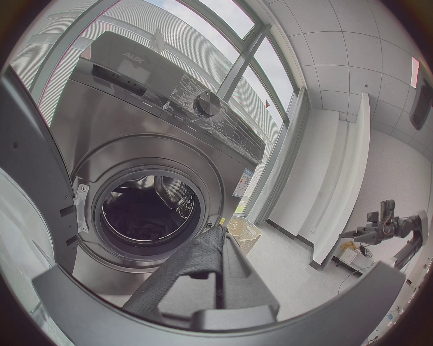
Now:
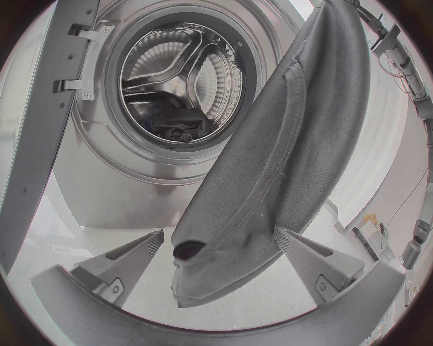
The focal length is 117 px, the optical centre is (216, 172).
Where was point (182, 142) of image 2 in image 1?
[150, 240]
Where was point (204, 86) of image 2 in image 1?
[169, 180]
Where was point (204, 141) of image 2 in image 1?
[166, 240]
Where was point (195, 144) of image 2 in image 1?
[160, 243]
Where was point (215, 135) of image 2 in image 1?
[175, 235]
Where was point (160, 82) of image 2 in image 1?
[133, 178]
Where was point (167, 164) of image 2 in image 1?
[141, 261]
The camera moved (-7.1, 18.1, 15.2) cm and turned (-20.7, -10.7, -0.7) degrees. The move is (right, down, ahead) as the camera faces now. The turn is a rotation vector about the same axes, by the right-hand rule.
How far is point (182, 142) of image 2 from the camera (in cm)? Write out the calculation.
In image 1: (150, 240)
Lens distortion: too large to triangulate
Depth ≈ 30.8 cm
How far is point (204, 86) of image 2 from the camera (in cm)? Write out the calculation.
In image 1: (169, 180)
Lens distortion: too large to triangulate
Depth ≈ 42.5 cm
